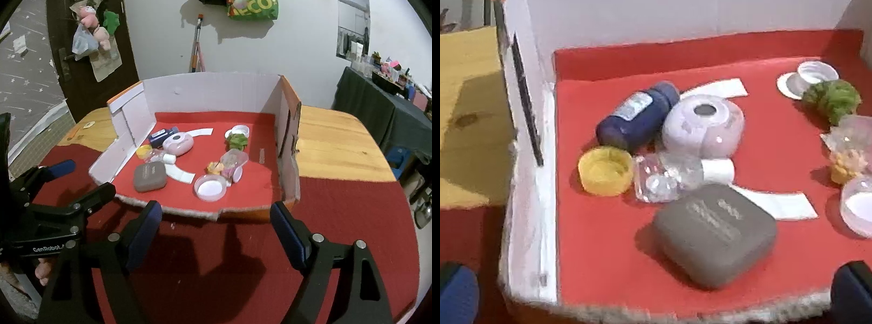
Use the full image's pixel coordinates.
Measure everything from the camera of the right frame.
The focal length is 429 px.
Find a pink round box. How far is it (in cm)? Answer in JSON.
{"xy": [704, 127], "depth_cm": 23.7}
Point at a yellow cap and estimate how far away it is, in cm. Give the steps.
Pixel: (605, 168)
Edge pixels: (577, 171), (634, 171)
Size in the image = 634 - 577 = 57 px
Real size ≈ 3.1 cm
Distance = focal length * real size / size in the image = 429 * 3.1 / 57 = 23.3 cm
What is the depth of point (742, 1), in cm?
30.3
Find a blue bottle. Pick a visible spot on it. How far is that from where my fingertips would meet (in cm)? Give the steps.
Where the fingertips would meet: at (653, 253), depth ≈ 13.1 cm
Blue bottle: at (637, 115), depth ≈ 24.5 cm
Forward = object depth - fingertip depth = 24.5 - 13.1 = 11.4 cm
Right of the fingertips ≈ -0.9 cm
Down from the fingertips ≈ -5.0 cm
Straight-line distance = sqrt(forward^2 + right^2 + down^2) = sqrt(11.4^2 + (-0.9)^2 + (-5.0)^2) = 12.5 cm
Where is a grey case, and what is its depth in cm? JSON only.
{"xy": [714, 235], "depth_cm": 18.3}
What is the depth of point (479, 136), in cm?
28.4
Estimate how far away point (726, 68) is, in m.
0.33
